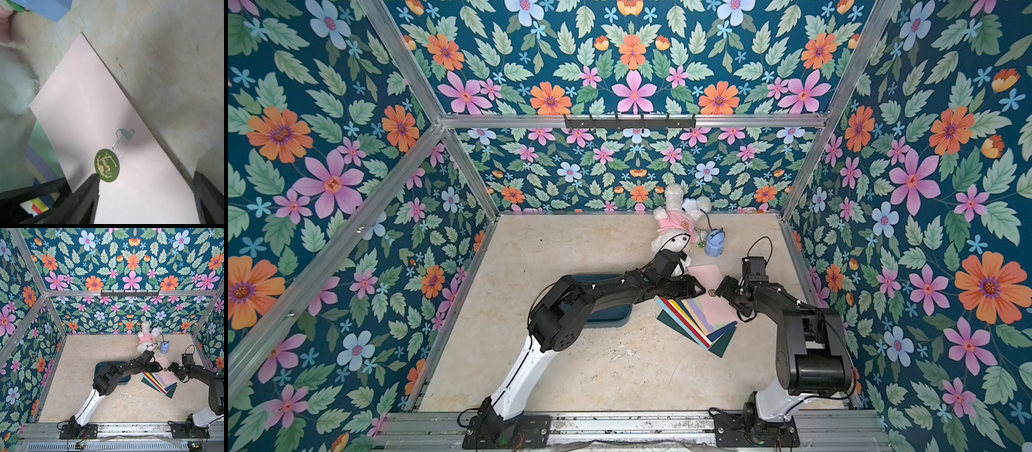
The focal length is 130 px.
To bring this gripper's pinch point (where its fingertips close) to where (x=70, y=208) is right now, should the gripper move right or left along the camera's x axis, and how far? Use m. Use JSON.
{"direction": "left", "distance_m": 0.047}

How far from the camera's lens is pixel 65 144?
0.581 feet

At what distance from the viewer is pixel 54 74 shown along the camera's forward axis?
0.17 meters

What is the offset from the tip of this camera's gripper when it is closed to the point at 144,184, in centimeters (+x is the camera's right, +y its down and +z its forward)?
(0.7, 1.4, 2.0)

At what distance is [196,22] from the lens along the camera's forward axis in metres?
0.07

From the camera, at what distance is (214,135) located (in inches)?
2.95

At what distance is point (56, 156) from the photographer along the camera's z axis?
0.19 m

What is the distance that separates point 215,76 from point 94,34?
0.12 m

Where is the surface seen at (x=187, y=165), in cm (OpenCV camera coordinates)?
(6.0, 4.0, 8.9)

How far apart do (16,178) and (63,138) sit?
0.17 m

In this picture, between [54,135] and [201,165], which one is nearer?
[201,165]

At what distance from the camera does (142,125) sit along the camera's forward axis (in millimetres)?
108

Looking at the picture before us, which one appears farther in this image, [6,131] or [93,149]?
[6,131]

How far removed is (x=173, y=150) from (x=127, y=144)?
0.04m

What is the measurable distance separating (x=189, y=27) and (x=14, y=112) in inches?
8.71

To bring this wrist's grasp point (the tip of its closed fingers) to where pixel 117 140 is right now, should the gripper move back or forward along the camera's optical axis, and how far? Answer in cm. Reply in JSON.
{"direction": "forward", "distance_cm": 3.3}

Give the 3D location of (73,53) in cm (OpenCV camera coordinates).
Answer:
(-4.0, -6.0, 15.1)

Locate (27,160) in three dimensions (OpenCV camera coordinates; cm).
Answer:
(-13.0, 7.3, 24.3)

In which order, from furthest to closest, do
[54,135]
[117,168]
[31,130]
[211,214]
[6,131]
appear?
[6,131] > [31,130] > [54,135] > [117,168] > [211,214]

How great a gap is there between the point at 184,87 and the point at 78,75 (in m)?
0.11

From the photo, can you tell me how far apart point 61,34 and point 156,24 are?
0.375 feet

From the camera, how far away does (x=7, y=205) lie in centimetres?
13.2

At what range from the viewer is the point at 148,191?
0.11 meters

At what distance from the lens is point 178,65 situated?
0.278 feet

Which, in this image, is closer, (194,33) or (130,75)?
(194,33)

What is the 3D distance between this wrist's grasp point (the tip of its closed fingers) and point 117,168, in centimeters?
4.2

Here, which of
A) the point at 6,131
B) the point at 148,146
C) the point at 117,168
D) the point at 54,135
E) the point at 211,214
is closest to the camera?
the point at 211,214
